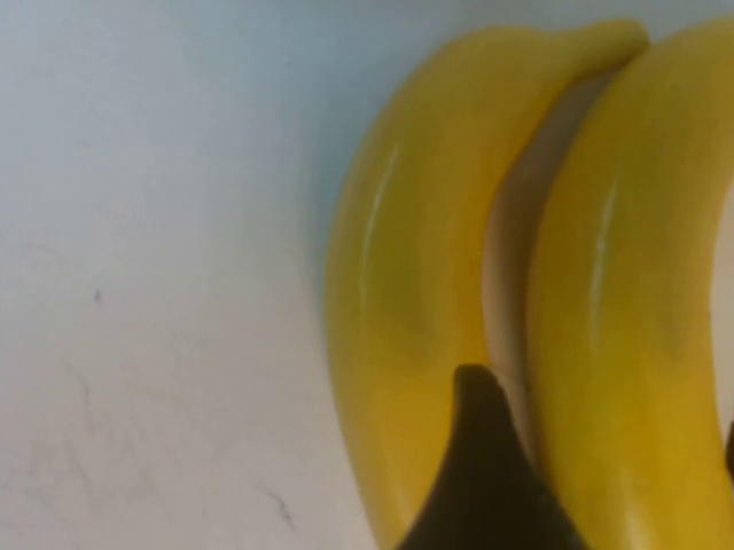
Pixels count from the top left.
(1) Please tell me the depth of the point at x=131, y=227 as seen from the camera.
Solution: about 7.2 inches
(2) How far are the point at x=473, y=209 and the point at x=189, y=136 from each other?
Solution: about 3.2 inches
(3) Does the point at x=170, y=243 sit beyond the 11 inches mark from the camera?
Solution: no
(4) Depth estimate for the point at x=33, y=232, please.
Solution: about 7.2 inches
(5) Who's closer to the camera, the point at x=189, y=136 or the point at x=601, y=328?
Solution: the point at x=601, y=328
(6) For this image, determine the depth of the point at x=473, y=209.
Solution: about 6.2 inches
